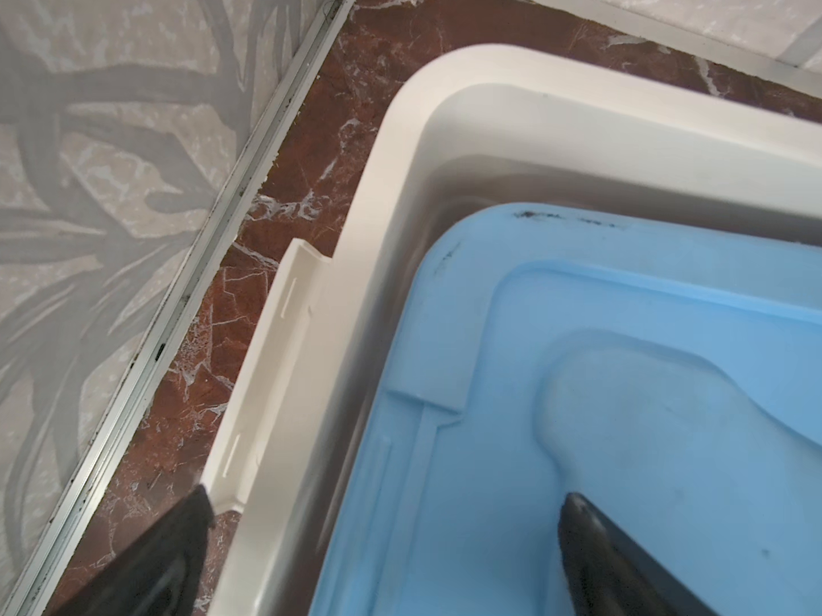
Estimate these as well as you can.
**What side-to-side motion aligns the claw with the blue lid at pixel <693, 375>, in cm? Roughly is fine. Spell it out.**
right by nine centimetres

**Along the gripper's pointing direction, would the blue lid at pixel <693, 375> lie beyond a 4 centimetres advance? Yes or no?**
no

